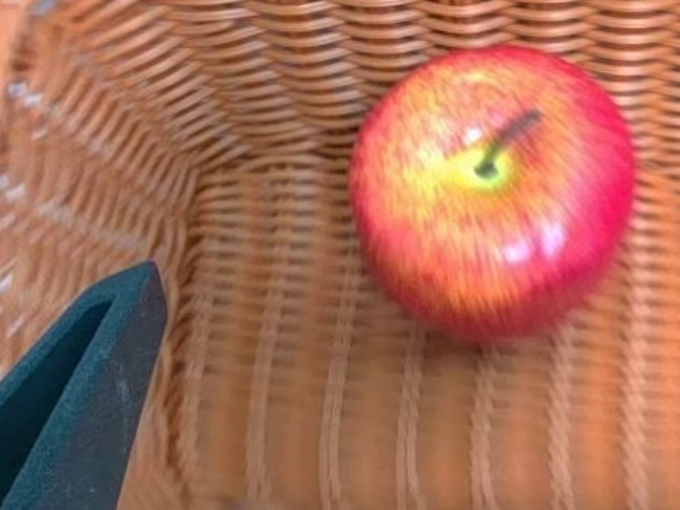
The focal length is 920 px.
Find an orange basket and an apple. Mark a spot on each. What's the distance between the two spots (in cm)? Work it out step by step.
Orange basket: pixel (592, 506), depth ~ 27.9 cm
Apple: pixel (492, 159), depth ~ 23.2 cm
Offset in the image plane ~ 10.2 cm
Depth offset = 27.9 - 23.2 = 4.7 cm
Total distance = sqrt(offset in the image plane**2 + depth offset**2) = sqrt(10.2**2 + 4.7**2) = 11.2 cm
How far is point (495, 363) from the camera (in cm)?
29.4
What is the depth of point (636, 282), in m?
0.299
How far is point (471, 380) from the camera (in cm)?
29.4
